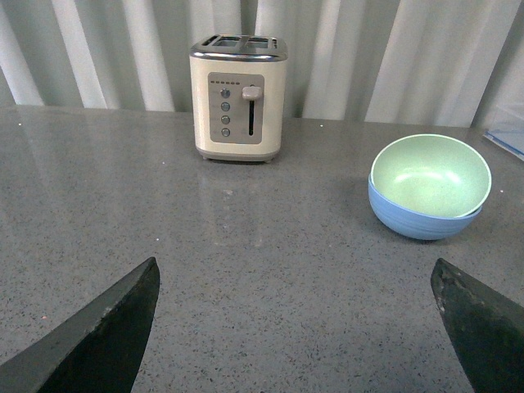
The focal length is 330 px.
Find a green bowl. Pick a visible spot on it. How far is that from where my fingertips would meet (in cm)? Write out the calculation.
Where the fingertips would meet: at (290, 270), depth ≈ 10.2 cm
Green bowl: at (434, 175), depth ≈ 44.6 cm
Forward = object depth - fingertip depth = 44.6 - 10.2 = 34.4 cm
Right of the fingertips ≈ 22.8 cm
Down from the fingertips ≈ -5.7 cm
Straight-line distance = sqrt(forward^2 + right^2 + down^2) = sqrt(34.4^2 + 22.8^2 + (-5.7)^2) = 41.7 cm
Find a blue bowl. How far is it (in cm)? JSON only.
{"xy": [408, 223], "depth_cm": 37.0}
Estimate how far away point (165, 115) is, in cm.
80.3
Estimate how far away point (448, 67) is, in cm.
73.2
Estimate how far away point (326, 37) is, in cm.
69.0
